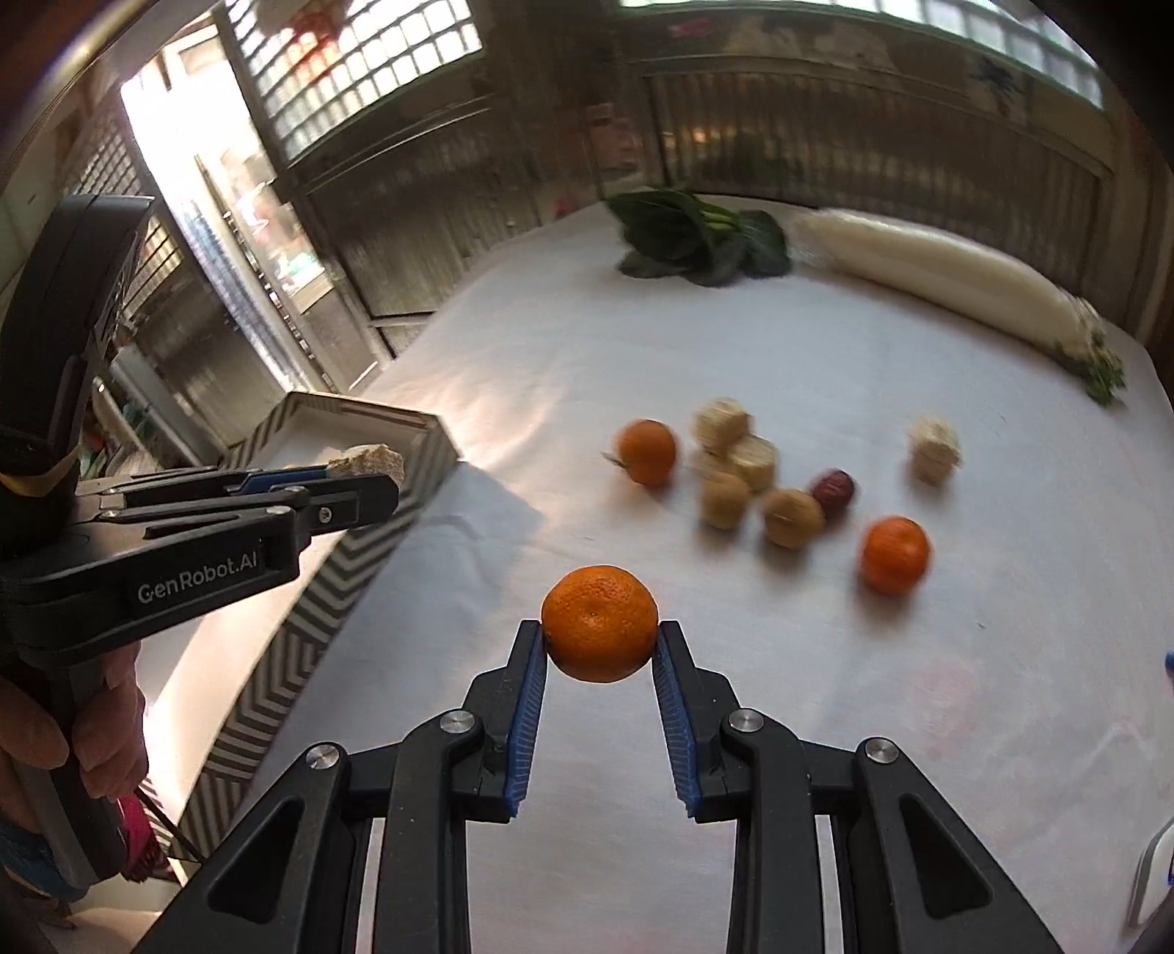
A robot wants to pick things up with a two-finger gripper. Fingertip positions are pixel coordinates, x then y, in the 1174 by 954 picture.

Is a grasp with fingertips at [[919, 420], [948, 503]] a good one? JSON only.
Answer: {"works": true}

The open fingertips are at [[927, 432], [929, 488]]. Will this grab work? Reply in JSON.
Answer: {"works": true}

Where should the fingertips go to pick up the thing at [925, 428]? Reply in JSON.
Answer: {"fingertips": [[865, 441], [987, 485]]}

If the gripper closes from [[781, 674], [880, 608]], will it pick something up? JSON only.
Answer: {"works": false, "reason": "misses"}

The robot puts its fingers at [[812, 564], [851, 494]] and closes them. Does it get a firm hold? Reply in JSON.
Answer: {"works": false, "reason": "misses"}

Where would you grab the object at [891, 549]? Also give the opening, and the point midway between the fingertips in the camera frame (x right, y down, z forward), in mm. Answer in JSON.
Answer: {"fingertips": [[842, 531], [934, 601]], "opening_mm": 55, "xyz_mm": [131, 20, 167]}

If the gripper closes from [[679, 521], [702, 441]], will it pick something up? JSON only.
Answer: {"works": false, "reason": "slips"}

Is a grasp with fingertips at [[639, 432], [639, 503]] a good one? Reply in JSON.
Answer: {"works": true}

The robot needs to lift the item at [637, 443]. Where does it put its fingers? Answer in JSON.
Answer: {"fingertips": [[630, 522], [676, 420]]}

